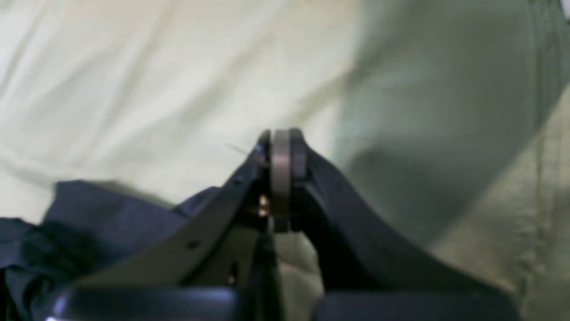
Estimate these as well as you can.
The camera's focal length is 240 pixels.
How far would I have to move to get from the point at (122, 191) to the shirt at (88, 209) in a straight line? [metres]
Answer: roughly 0.027 m
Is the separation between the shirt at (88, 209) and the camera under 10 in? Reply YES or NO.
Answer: YES
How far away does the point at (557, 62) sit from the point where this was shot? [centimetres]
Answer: roughly 16.9 cm
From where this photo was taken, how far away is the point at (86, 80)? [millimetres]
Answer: roughly 233 mm
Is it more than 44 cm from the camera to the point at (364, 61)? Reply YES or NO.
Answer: NO
